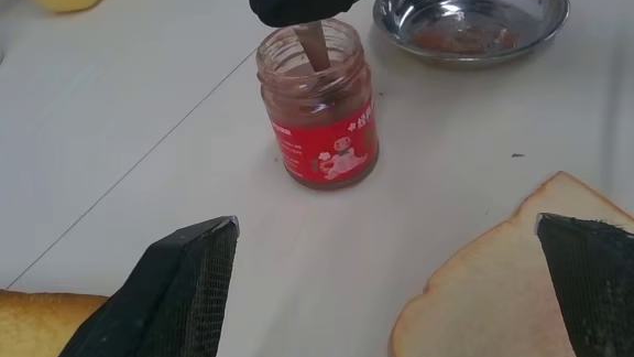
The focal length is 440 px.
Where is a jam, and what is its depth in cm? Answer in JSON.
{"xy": [320, 105], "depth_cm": 20.4}
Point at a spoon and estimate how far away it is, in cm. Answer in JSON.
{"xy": [313, 43], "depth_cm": 20.8}
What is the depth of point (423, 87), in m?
0.302
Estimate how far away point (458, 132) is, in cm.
27.1
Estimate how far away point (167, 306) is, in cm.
6.5
